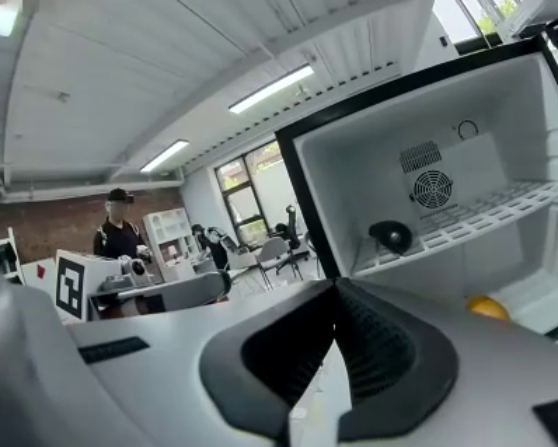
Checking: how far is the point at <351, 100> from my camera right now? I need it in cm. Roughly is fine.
Somewhere near 21 cm.
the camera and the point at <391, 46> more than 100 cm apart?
yes
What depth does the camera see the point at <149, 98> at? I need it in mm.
Roughly 2269 mm.
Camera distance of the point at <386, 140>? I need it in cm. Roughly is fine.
Close to 37 cm.
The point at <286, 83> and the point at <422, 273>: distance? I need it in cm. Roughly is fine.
Straight line: 252 cm.
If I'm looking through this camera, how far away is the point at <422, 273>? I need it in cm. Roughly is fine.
It's roughly 36 cm from the lens.
